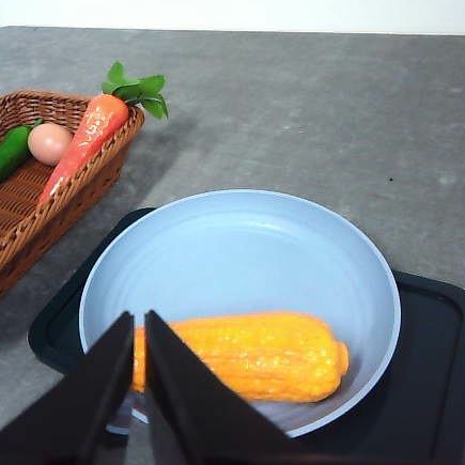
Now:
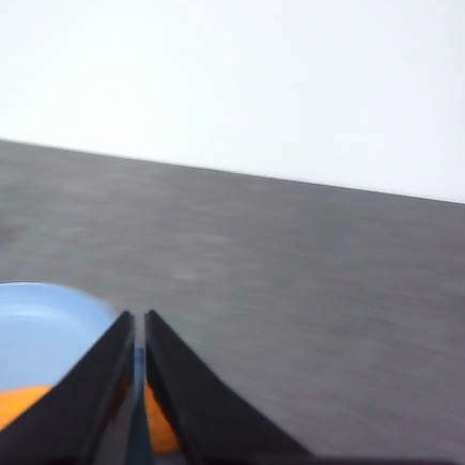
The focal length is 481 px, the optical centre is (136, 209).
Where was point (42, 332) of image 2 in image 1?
[268, 246]
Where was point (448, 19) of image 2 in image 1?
out of view
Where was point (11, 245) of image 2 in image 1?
[218, 147]
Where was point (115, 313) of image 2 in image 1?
[358, 224]
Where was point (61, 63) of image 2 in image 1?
out of view
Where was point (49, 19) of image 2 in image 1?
out of view
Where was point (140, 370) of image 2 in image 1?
on the gripper
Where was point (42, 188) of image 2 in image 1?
[243, 81]
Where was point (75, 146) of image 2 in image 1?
[277, 28]
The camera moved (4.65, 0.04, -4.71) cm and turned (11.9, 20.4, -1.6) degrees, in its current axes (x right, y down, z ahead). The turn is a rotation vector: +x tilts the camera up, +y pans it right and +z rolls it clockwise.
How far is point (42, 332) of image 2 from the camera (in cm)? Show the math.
Match in image 1: (268, 246)
Lens distortion: small
With the camera's turn undone = (268, 246) rotated by (-11.9, -20.4, 1.6) degrees = (92, 349)
Shift in x = 92 - 42 = 50 px
Pixels from centre = 92 - 136 = -44 px
Depth = (focal length · move right - pixels from centre · move ahead) / shift = (481 · 4.65 - (-44) · (-4.71)) / 50 = (2236.65 - 207.24) / 50 = 2029.41 / 50 = 40.6 cm
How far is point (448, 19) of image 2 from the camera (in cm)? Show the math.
Match in image 1: out of view, so can't triangulate
Depth by eye ≈ 55.7 cm
